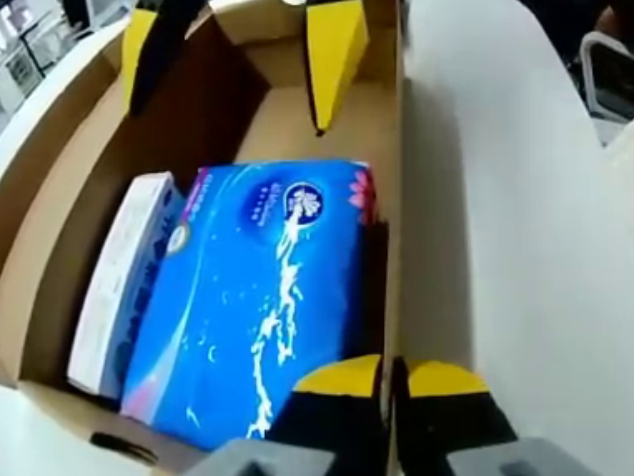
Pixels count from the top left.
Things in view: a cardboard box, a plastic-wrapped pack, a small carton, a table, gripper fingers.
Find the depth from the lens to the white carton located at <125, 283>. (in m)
Approximately 0.145 meters
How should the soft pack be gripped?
Gently, by its sides
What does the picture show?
An open cardboard box on a white table holds a blue plastic-wrapped pack and a slim white carton, with black and yellow gripper fingers at the edges.
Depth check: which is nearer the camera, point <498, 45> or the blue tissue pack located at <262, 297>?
The blue tissue pack located at <262, 297>
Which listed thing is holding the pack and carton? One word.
Box
